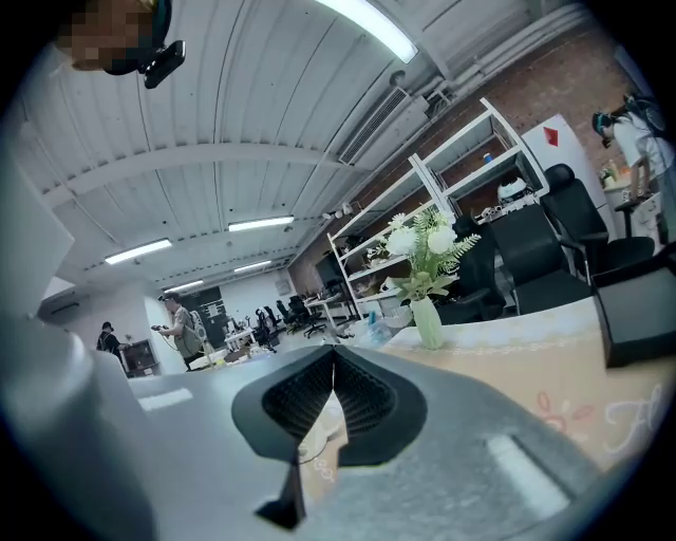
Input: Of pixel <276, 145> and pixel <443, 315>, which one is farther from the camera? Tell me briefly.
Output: Between pixel <443, 315> and pixel <276, 145>, the more distant from the lens is pixel <276, 145>.
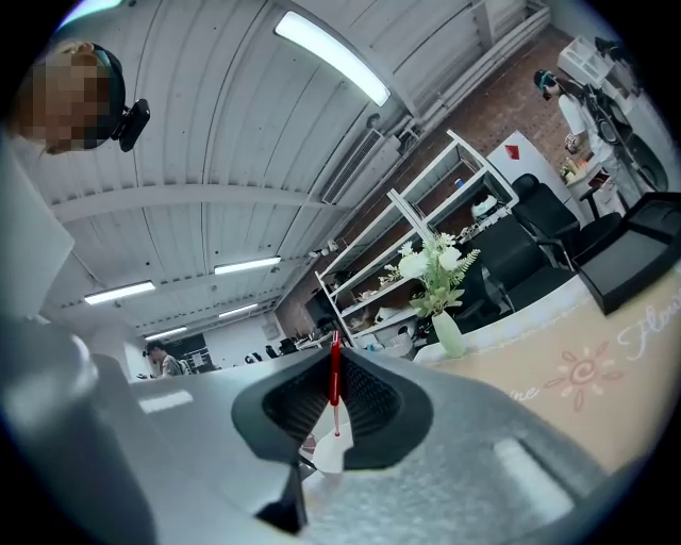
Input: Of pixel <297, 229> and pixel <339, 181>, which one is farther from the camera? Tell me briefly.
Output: Between pixel <339, 181> and pixel <297, 229>, the more distant from the lens is pixel <297, 229>.
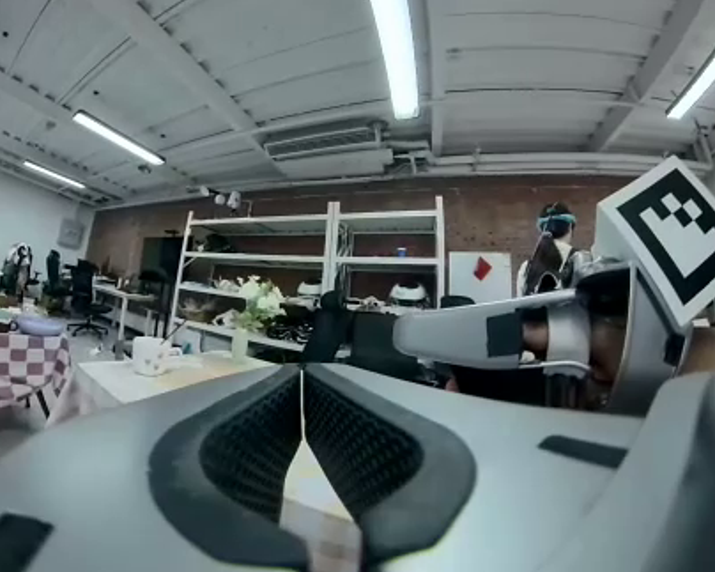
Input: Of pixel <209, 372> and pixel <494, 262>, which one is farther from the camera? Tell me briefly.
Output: Between pixel <494, 262> and pixel <209, 372>, the more distant from the lens is pixel <494, 262>.
